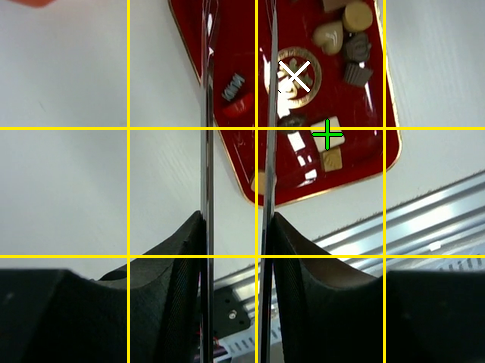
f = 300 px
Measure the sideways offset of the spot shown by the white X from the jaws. 54 millimeters right
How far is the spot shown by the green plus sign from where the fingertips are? 177 millimeters
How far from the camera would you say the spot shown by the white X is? 286 millimeters
